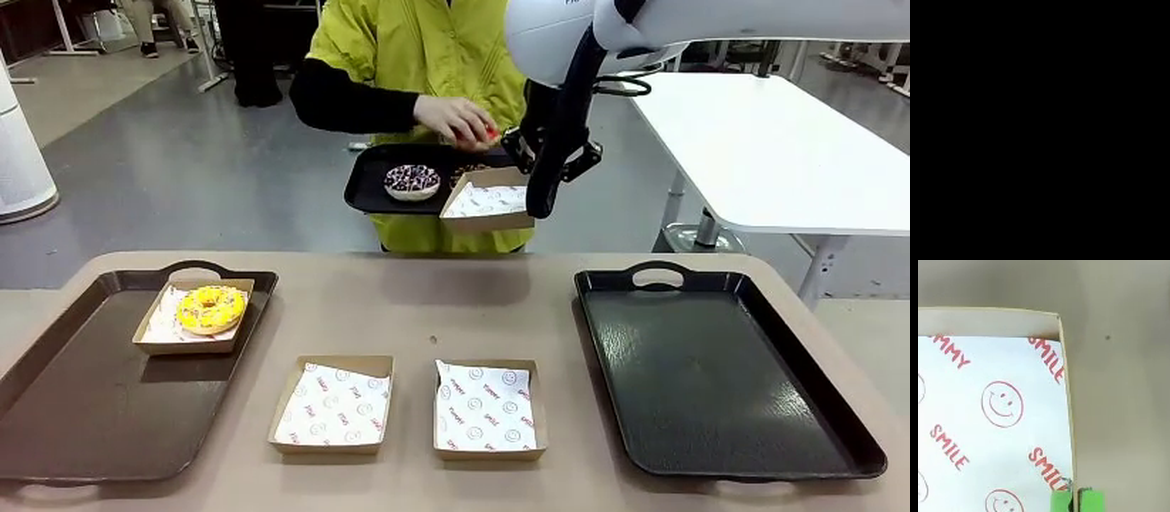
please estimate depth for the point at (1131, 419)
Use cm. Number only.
35.0
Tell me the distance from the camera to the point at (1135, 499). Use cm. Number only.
36.0
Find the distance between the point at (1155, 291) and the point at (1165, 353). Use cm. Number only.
4.7
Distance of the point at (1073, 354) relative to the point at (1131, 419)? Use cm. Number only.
6.6
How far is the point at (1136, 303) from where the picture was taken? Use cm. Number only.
33.5
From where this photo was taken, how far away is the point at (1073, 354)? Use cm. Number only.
34.9
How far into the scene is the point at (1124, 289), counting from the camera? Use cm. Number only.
33.5
